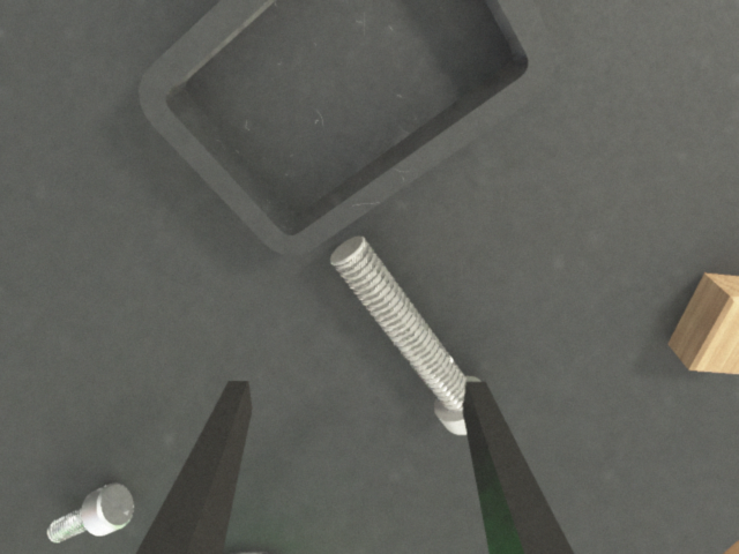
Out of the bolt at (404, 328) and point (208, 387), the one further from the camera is point (208, 387).
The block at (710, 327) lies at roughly 20.0 centimetres from the camera.
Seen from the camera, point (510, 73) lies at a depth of 15.5 centimetres.
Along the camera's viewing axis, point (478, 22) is 15.8 centimetres out.
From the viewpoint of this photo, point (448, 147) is 15.8 centimetres away.
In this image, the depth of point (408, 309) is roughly 19.7 centimetres.
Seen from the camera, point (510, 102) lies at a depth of 15.1 centimetres.
